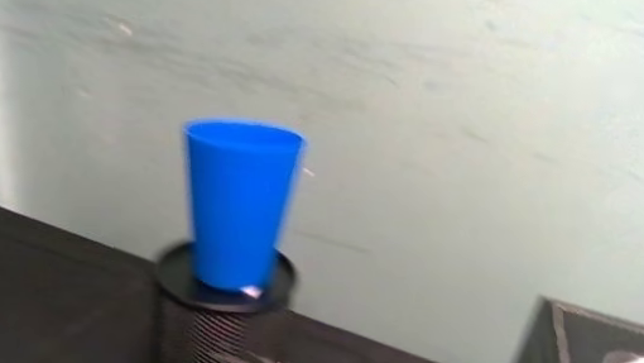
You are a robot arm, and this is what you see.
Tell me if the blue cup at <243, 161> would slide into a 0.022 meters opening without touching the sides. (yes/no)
no

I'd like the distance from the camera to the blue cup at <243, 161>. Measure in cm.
23.3 centimeters

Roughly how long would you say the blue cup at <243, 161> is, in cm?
9.5 centimeters

